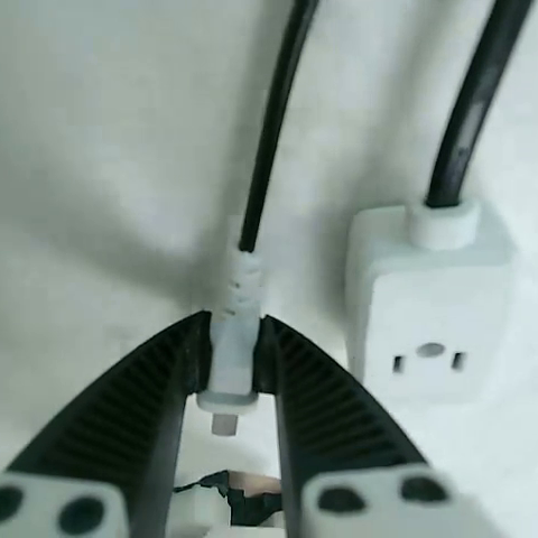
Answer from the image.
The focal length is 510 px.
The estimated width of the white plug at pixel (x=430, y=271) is 3 cm.
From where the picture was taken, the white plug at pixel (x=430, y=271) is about 9 cm away.
